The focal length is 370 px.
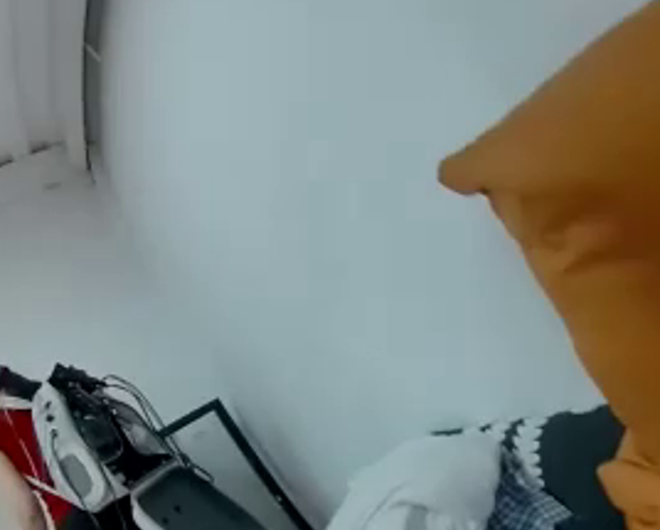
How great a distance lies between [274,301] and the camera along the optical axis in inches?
34.87

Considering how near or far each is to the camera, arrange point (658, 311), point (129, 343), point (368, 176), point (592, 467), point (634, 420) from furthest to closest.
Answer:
point (129, 343), point (368, 176), point (592, 467), point (634, 420), point (658, 311)

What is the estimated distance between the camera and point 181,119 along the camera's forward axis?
3.371ft

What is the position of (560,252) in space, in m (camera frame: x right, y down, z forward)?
(0.144, -0.015, 0.212)

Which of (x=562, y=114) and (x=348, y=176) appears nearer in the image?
(x=562, y=114)

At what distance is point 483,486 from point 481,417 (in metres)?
0.147

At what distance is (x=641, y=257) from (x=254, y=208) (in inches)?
29.27

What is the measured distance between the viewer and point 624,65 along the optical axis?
174 mm

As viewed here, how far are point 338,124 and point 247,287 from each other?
548 millimetres

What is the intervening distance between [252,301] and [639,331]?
2.978 ft

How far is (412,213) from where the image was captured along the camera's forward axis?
47.8 centimetres

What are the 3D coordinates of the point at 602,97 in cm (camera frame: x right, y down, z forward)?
(14.8, -11.2, 18.3)

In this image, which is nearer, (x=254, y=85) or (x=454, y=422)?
(x=454, y=422)

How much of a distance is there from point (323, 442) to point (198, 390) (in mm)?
1168

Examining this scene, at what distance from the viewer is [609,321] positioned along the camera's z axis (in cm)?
18.3

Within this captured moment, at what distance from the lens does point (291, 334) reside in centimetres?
87.3

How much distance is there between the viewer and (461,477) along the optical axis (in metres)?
0.356

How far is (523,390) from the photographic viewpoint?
40.1 cm

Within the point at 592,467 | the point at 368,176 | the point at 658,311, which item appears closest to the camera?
the point at 658,311

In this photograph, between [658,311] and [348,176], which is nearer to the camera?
[658,311]

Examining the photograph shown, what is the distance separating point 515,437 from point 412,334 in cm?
22.0

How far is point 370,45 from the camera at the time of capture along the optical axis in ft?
1.518

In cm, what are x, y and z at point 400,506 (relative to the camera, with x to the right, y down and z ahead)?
(6.9, 28.8, 38.2)
